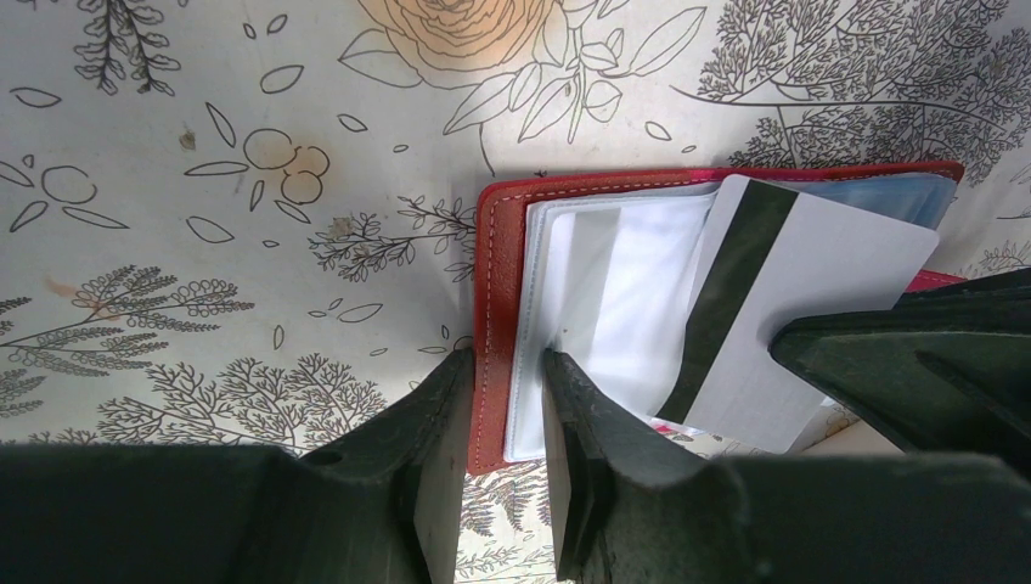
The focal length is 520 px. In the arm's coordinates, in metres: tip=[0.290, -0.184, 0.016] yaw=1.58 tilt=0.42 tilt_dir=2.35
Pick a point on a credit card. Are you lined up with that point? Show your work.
Credit card: pixel (807, 286)
Going straight down, the gripper lands at: (510, 363)
Error right in the picture ≈ 0.082 m
Error up in the picture ≈ 0.020 m
Picture right, in the arm's axes = (cos(yaw), sin(yaw)) = (cos(1.58), sin(1.58)) = (-0.009, 1.000)
Picture up, in the arm's axes = (-sin(yaw), cos(yaw)) = (-1.000, -0.009)
Move = error right * picture right + error up * picture up = 0.082 * (-0.009, 1.000) + 0.020 * (-1.000, -0.009) = (-0.021, 0.082) m
Target = tip + move = (0.290, -0.184) + (-0.021, 0.082) = (0.269, -0.102) m
Length of the move = sqrt((-0.021)^2 + 0.082^2) = 0.085 m
Lined up (within 0.02 m)? 0.085 >= 0.02, so no
